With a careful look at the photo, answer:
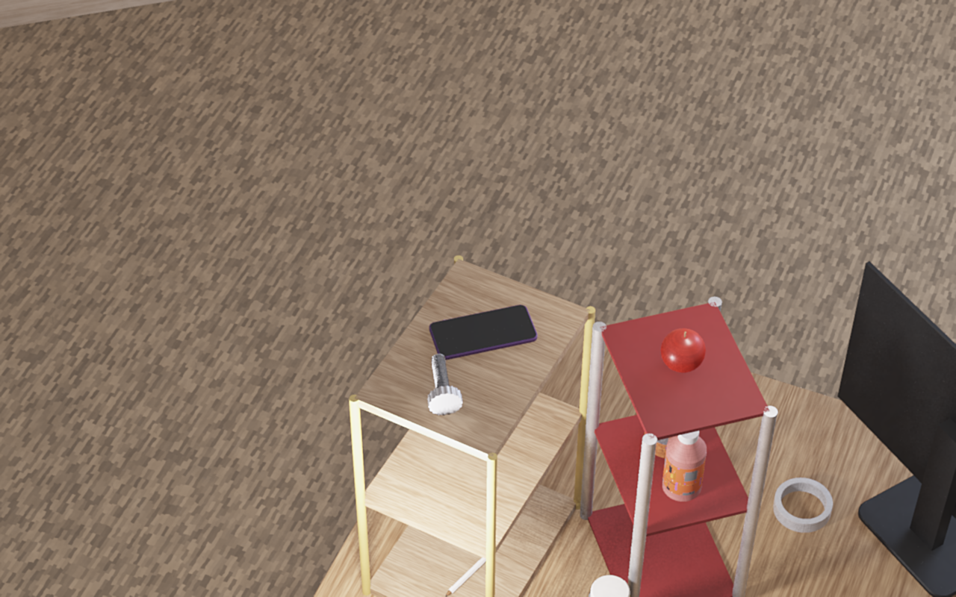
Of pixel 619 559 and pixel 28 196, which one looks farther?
pixel 28 196

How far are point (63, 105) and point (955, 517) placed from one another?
2873mm

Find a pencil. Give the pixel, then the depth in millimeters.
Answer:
(466,576), 3229 millimeters

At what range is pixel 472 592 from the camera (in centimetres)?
321.9

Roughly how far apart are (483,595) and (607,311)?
1.639 metres

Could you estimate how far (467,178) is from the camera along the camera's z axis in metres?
5.070

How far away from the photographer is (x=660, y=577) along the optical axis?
127.90 inches

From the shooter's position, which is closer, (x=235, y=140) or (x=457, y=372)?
(x=457, y=372)

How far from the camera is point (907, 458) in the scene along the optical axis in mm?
3287

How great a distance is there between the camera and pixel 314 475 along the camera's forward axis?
442.9cm

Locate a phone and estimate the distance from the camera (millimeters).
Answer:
(483, 332), 2954 millimeters

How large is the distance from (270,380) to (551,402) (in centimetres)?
155.1

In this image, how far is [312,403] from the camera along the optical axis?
4.569m

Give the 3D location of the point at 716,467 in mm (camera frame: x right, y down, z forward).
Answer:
(370, 262, 3109)

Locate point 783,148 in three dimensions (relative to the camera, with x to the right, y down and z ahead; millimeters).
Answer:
(785, -384, 5149)

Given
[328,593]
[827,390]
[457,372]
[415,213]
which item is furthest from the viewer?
[415,213]

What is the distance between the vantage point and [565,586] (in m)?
3.245

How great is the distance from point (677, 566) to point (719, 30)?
251.6 cm

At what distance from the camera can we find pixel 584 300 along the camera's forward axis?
478.8cm
